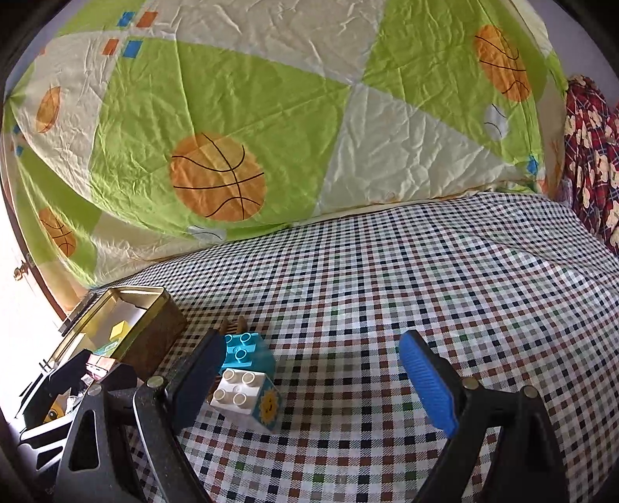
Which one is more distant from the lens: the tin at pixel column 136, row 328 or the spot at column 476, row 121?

spot at column 476, row 121

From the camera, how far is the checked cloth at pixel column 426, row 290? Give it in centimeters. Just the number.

21.0

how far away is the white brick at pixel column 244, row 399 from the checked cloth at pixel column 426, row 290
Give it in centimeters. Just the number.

18.4

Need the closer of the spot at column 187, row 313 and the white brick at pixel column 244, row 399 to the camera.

white brick at pixel column 244, row 399

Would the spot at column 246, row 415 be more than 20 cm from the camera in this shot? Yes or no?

no

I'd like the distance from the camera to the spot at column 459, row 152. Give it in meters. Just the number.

0.313

